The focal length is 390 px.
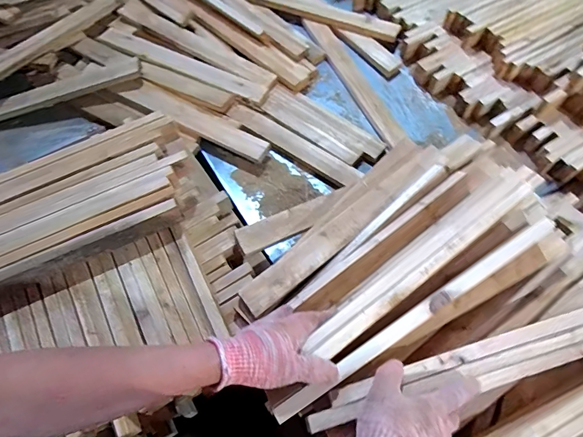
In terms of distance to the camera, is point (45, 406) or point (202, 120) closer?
point (45, 406)

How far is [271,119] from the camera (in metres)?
0.903

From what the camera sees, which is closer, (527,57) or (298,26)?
(527,57)

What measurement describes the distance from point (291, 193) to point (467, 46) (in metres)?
0.573

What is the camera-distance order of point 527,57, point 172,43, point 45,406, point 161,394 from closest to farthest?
point 45,406 < point 161,394 < point 527,57 < point 172,43

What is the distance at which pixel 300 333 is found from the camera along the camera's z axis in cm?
49.6

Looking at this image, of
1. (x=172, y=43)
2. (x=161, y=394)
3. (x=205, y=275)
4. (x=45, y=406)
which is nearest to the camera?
(x=45, y=406)

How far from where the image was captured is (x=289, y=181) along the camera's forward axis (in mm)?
853

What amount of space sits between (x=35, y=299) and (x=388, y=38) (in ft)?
3.217

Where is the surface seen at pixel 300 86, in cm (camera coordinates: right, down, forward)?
(2.2, -32.8, 96.5)

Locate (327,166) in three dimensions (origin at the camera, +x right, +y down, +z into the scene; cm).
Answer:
(7.6, -11.0, 83.2)

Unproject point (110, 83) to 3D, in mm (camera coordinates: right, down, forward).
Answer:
(-427, -320, 922)

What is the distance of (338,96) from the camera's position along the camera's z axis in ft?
3.140

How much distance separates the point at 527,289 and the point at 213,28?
3.029ft

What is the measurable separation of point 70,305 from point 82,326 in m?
0.039

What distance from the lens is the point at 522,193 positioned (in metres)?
0.598

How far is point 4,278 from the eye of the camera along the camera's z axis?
22.76 inches

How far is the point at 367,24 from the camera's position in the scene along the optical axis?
1.037 m

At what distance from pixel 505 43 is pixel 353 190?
534 millimetres

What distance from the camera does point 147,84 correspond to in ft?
3.069

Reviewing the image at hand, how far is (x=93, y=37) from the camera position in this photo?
1025 mm

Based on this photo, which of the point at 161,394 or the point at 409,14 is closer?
the point at 161,394

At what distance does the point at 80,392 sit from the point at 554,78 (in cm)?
101.9
